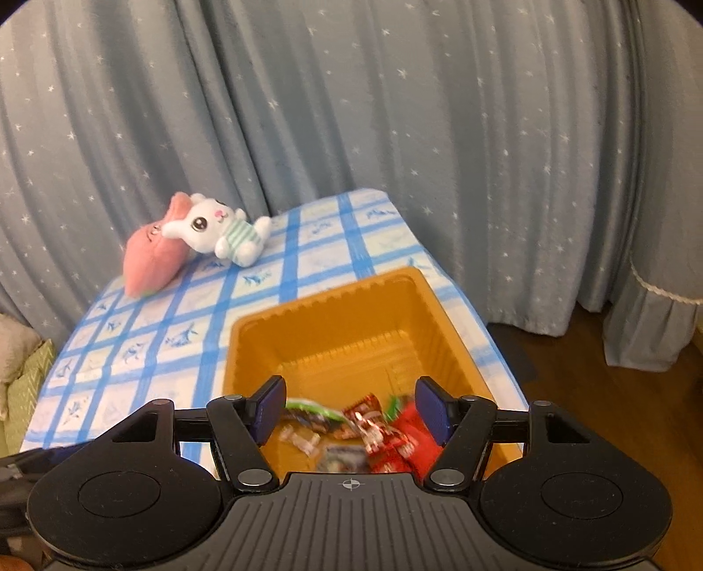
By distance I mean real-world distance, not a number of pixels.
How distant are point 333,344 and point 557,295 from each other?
1035 millimetres

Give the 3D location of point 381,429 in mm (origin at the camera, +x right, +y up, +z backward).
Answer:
(24, -97, -244)

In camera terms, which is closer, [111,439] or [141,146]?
[111,439]

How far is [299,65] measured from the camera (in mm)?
614

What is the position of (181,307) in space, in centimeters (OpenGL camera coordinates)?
(-30.6, -0.5, -54.4)

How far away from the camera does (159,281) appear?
1.928 ft

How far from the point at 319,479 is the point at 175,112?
2.573 ft

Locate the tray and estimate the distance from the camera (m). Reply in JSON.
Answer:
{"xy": [444, 325], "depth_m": 0.278}

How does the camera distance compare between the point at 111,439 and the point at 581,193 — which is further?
the point at 581,193

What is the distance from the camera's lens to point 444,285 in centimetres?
41.5

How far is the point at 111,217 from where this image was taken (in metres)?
0.720

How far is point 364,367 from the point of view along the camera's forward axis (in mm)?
351

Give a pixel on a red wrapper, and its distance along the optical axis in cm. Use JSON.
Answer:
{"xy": [374, 433], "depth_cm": 24.3}

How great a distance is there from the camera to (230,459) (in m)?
0.062

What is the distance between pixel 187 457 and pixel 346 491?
12.21 inches

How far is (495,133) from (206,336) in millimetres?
890

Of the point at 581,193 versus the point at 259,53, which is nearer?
the point at 259,53

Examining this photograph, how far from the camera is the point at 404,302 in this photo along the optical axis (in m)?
0.360

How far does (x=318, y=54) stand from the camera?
0.600 metres
